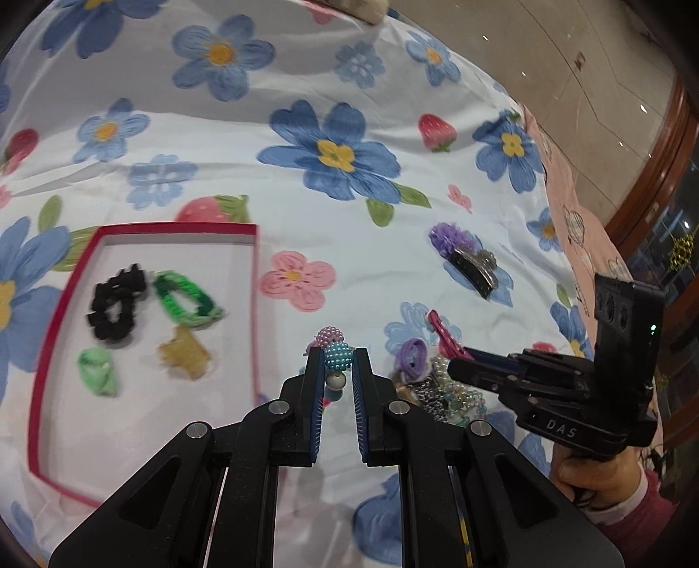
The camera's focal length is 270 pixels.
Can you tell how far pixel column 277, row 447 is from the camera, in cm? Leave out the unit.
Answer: 6.6
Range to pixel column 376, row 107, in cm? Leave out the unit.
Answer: 47.7
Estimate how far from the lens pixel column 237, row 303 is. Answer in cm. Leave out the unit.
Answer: 24.8
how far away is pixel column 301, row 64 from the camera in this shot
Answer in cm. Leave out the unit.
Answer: 36.7
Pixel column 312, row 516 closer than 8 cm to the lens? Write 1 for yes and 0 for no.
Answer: 0
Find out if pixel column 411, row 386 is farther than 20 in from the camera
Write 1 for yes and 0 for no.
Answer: 0
